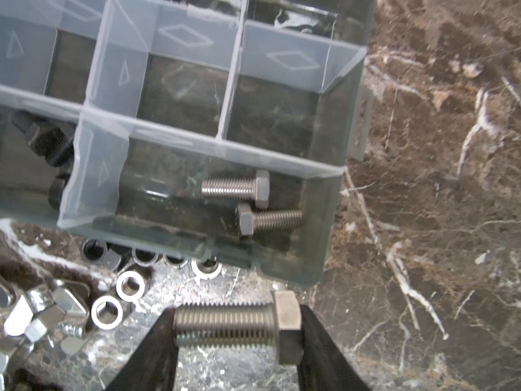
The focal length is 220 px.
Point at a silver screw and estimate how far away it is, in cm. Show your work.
Pixel: (208, 325)
Edge pixels: (174, 330), (300, 327)
Size in the image = √((300 − 174)² + (330 − 327)²) = 126 px
True size ≈ 4.7 cm
Distance from the camera = focal length × true size ÷ size in the image = 220 × 4.7 ÷ 126 = 8.2 cm
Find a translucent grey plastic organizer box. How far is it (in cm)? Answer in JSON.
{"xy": [197, 90], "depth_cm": 17.5}
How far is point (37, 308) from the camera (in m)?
0.156
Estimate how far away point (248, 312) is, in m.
0.087
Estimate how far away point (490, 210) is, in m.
0.182
